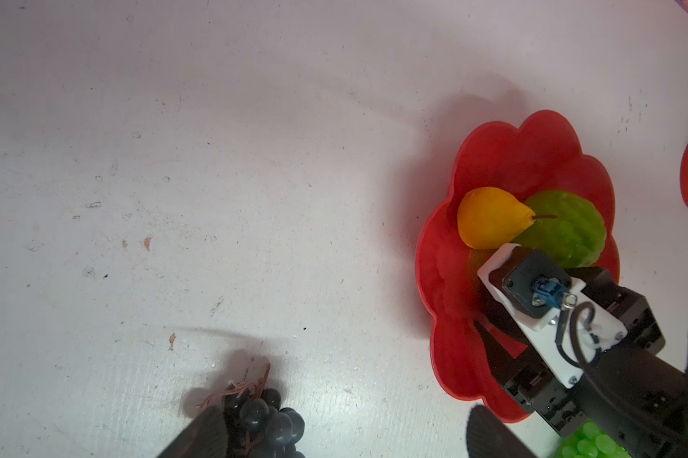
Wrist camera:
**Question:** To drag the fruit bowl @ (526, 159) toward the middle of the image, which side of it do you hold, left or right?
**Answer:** Left

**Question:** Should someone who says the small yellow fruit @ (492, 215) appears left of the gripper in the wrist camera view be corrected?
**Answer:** Yes

